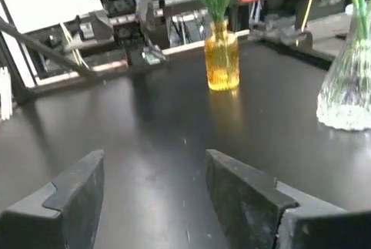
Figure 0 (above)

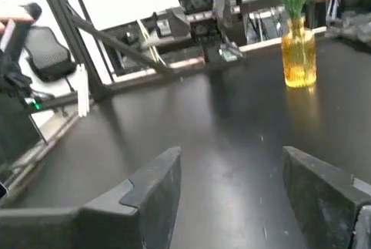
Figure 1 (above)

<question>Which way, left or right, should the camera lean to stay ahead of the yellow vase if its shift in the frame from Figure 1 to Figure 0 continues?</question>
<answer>left</answer>
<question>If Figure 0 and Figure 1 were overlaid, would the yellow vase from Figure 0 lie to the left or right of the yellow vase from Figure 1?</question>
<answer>left</answer>
